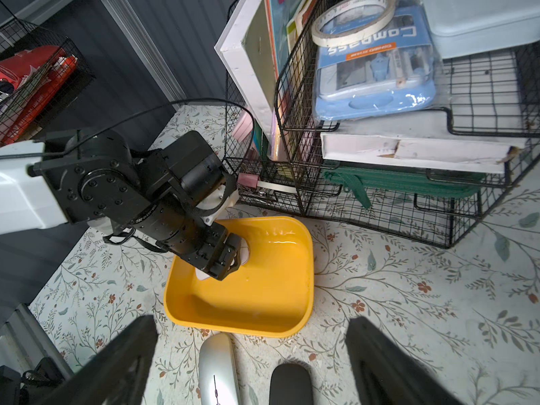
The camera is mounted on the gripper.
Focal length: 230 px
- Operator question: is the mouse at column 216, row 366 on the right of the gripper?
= no
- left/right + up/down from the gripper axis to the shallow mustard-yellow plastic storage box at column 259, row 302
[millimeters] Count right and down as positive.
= 6, 225
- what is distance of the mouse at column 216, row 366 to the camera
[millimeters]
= 339
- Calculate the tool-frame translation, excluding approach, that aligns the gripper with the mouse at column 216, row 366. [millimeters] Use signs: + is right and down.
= -58, 272
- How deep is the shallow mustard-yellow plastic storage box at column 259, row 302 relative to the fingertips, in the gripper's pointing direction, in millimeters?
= 204
